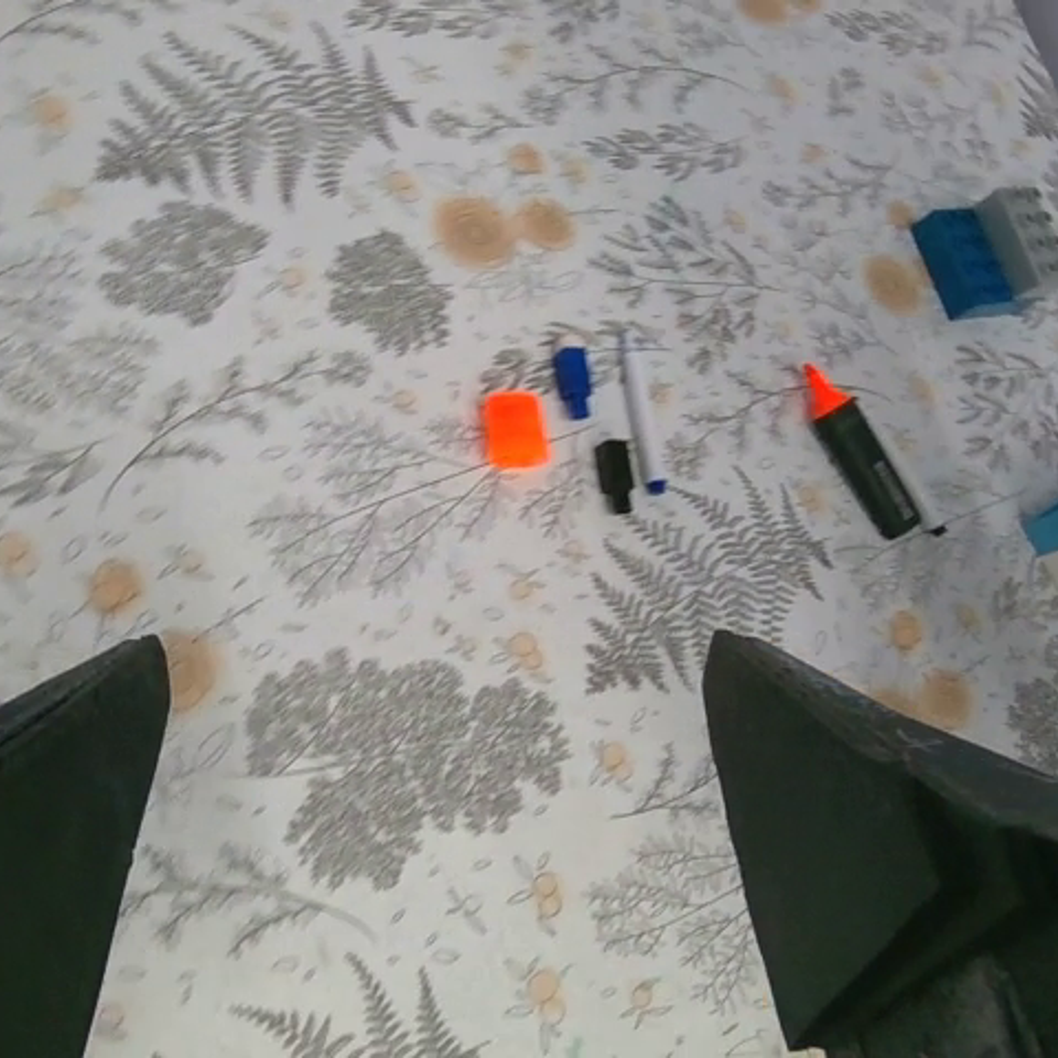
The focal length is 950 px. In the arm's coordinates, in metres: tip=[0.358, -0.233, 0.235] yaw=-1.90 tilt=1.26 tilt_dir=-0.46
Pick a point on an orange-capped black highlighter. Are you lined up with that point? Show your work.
Orange-capped black highlighter: at (838, 419)
Going straight down, the gripper lands at: (230, 792)
Error right in the picture ≈ 0.288 m
Error up in the picture ≈ 0.191 m
Picture right, in the arm's axes = (cos(yaw), sin(yaw)) = (cos(-1.90), sin(-1.90)) = (-0.323, -0.946)
Picture up, in the arm's axes = (-sin(yaw), cos(yaw)) = (0.946, -0.323)
Move = error right × picture right + error up × picture up = 0.288 × (-0.323, -0.946) + 0.191 × (0.946, -0.323) = (0.088, -0.334) m
Target = tip + move = (0.358, -0.233) + (0.088, -0.334) = (0.446, -0.567) m
Length of the move = √(0.088² + (-0.334)²) = 0.345 m
Lined up (within 0.02 m)? 0.345 ≥ 0.02, so no
